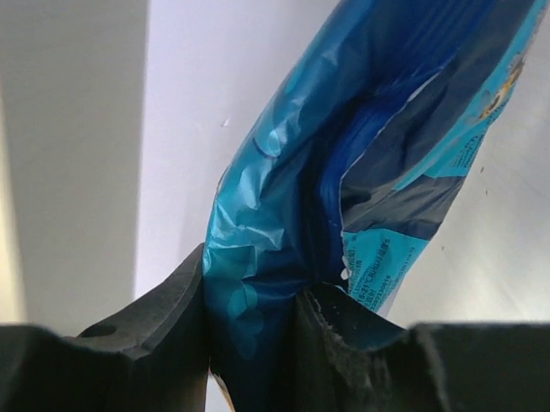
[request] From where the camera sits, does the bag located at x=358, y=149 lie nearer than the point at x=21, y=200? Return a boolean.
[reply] true
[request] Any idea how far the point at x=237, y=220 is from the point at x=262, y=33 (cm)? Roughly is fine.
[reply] 46 cm
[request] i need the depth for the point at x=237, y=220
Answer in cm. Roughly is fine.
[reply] 10 cm
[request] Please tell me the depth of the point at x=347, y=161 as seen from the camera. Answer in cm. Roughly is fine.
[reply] 10 cm
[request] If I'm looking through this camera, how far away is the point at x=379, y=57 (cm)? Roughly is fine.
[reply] 9 cm
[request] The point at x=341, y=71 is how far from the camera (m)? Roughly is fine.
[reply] 0.09 m
